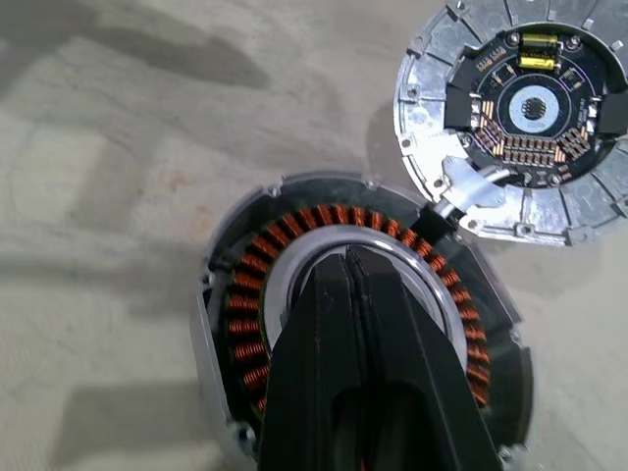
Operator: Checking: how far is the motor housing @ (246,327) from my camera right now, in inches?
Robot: 3.9 inches
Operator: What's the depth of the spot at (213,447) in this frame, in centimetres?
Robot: 9.5 centimetres
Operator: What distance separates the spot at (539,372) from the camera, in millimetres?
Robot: 141 millimetres
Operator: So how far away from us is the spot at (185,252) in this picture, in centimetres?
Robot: 11.9 centimetres
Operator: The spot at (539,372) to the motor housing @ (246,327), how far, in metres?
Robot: 0.111 metres
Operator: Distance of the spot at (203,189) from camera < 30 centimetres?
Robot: Yes
